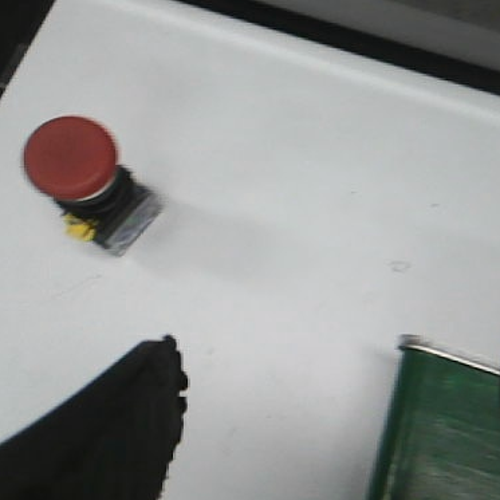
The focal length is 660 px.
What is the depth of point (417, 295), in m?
0.329
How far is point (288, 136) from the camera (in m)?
0.358
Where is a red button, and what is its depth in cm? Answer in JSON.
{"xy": [70, 153], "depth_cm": 26.9}
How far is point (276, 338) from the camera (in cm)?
31.8
